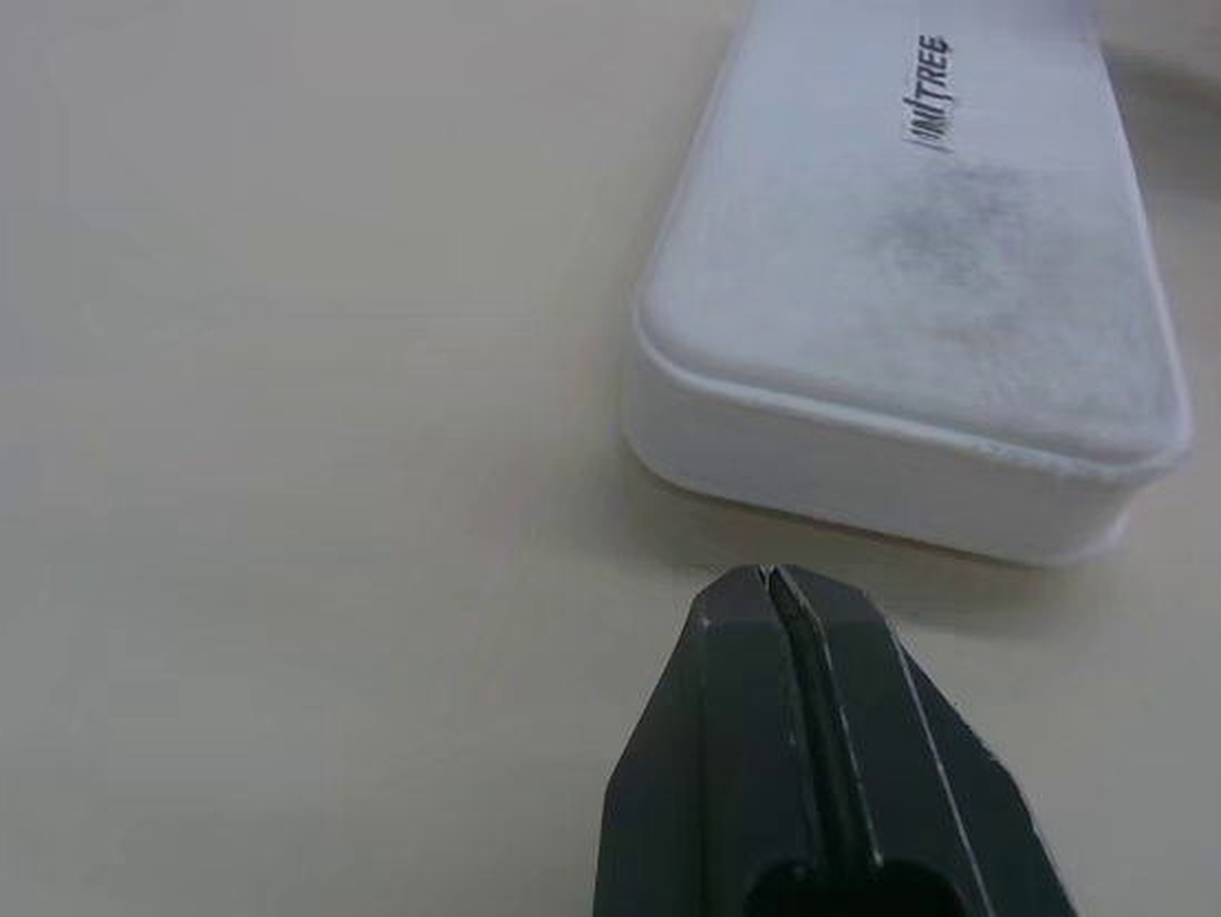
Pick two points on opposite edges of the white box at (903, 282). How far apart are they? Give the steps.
True size ≈ 7.7 cm
Endpoints: (642, 282), (1160, 282)
Size in pixels = 1160 − 642 = 518 px
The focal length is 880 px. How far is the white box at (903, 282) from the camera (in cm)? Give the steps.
Depth = focal length × true size ÷ size in pixels = 880 × 7.7 ÷ 518 = 13.1 cm
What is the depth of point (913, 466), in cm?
11.5
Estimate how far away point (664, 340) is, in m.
0.11
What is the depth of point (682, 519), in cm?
13.5
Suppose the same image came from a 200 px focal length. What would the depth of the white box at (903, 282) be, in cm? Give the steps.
Depth = focal length × true size ÷ size in pixels = 200 × 7.7 ÷ 518 = 3.0 cm
